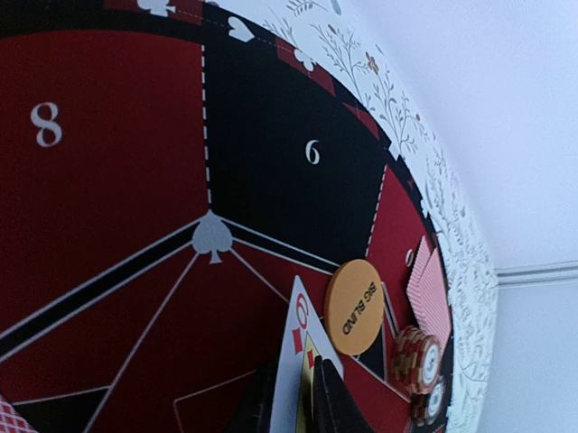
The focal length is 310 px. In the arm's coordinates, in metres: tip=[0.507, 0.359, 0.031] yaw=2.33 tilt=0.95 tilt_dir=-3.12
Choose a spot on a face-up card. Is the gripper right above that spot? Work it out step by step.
Face-up card: at (295, 367)
Spot straight below the gripper: (294, 372)
Gap right in the image ≈ -0.006 m
Gap up in the image ≈ 0.004 m
Image right, in the arm's axes = (cos(yaw), sin(yaw)) = (cos(2.33), sin(2.33)) = (-0.688, 0.725)
Image up, in the arm's axes = (-sin(yaw), cos(yaw)) = (-0.725, -0.688)
Move = gap right × image right + gap up × image up = -0.006 × (-0.688, 0.725) + 0.004 × (-0.725, -0.688) = (0.001, -0.007) m
Target = tip + move = (0.507, 0.359) + (0.001, -0.007) = (0.508, 0.352) m
Length of the move = √(0.001² + (-0.007)²) = 0.007 m
Lined up (within 0.02 m)? 0.007 < 0.02, so yes
